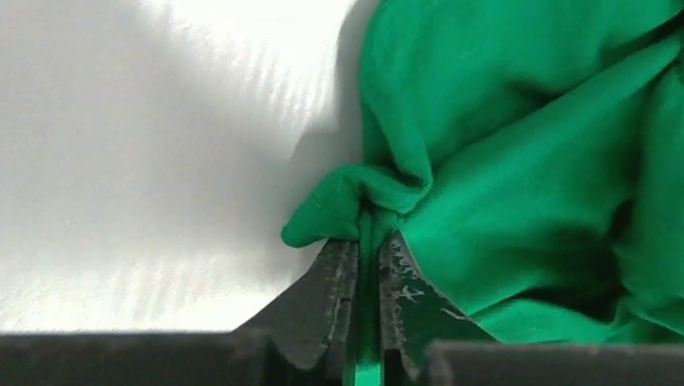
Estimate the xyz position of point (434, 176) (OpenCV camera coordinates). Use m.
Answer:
(0.026, -0.005, 0.156)

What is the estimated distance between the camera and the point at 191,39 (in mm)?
112

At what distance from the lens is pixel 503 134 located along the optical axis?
160mm

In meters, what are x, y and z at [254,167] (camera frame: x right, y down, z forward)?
(-0.021, -0.006, 0.134)

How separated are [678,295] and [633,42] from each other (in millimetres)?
89

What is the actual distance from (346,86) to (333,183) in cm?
2.4

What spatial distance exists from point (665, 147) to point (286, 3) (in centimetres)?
14.8

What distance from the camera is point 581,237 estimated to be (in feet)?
0.643

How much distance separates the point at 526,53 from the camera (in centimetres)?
15.6

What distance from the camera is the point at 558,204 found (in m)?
0.186

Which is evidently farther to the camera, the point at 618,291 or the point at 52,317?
the point at 618,291

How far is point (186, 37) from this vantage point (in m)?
0.111

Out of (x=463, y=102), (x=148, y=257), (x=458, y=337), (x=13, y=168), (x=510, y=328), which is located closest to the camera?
(x=458, y=337)

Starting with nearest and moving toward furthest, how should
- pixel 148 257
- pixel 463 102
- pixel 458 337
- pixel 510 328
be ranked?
1. pixel 458 337
2. pixel 148 257
3. pixel 463 102
4. pixel 510 328

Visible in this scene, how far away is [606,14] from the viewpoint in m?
0.163

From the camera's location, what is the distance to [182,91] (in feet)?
0.380

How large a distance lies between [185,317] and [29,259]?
0.130 feet

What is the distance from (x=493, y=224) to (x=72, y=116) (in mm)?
122

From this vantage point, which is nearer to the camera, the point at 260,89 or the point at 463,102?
the point at 260,89

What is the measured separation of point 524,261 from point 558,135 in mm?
46

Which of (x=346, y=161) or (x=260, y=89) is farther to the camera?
(x=346, y=161)

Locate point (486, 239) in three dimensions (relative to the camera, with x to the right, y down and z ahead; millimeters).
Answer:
(46, 15, 178)

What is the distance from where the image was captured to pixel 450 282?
0.176 meters
